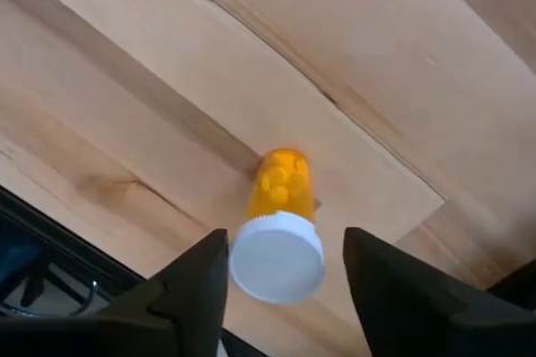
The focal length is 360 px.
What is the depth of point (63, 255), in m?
0.186
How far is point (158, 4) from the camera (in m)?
0.129
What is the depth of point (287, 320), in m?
0.193
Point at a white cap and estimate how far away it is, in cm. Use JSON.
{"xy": [277, 269], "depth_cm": 9.3}
